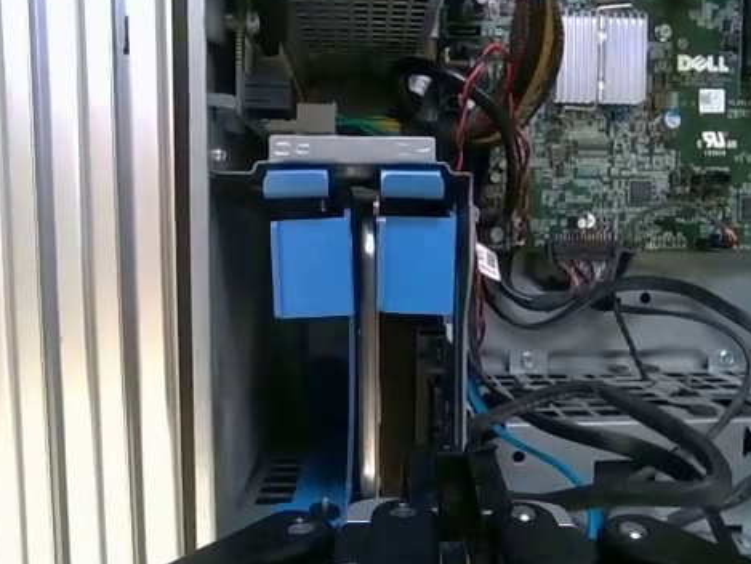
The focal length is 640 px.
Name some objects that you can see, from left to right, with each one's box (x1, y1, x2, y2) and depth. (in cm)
- multicolored wire bundle: [336, 115, 402, 136]; 24.2 cm
- black cable: [394, 58, 524, 216]; 26.3 cm
- black cable: [469, 356, 737, 551]; 20.0 cm
- black cable: [484, 285, 580, 332]; 31.5 cm
- silver heatsink: [554, 10, 649, 106]; 30.4 cm
- black cable: [618, 200, 737, 245]; 31.4 cm

